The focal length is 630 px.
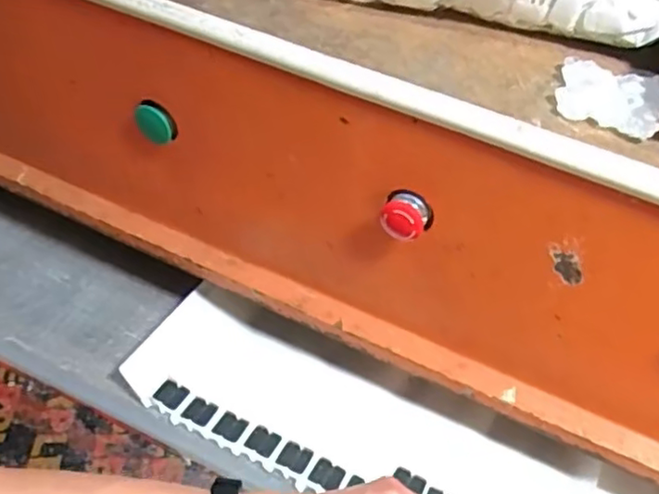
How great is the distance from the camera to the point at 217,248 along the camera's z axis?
696 millimetres

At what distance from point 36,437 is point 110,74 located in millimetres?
388

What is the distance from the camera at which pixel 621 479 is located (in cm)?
62.4

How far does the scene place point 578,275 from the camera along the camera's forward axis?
48.7 cm

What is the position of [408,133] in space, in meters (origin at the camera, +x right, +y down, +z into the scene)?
(0.062, -0.086, 0.486)

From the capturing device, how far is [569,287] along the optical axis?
499mm

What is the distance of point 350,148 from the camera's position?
52.3 centimetres

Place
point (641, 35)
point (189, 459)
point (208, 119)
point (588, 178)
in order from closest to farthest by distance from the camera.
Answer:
1. point (588, 178)
2. point (641, 35)
3. point (208, 119)
4. point (189, 459)

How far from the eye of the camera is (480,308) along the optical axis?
568 millimetres

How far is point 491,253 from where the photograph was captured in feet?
1.706

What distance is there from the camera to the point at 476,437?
26.15 inches

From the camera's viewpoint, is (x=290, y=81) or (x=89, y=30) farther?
(x=89, y=30)

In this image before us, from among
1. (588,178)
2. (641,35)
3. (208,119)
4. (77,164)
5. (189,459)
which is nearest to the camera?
(588,178)

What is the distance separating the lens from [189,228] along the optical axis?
702 millimetres

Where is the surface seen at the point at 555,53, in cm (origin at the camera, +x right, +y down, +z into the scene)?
(18.9, -15.9, 52.3)

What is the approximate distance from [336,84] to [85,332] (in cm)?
45.3

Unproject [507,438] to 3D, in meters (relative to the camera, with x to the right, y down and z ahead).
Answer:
(0.194, 0.208, 0.659)

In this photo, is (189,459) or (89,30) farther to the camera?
(189,459)

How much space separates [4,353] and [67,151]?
0.799 ft

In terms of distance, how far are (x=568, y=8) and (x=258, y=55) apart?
9.96 inches

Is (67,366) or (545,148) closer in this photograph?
(545,148)

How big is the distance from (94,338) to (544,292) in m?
0.513

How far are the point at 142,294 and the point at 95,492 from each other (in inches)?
14.72
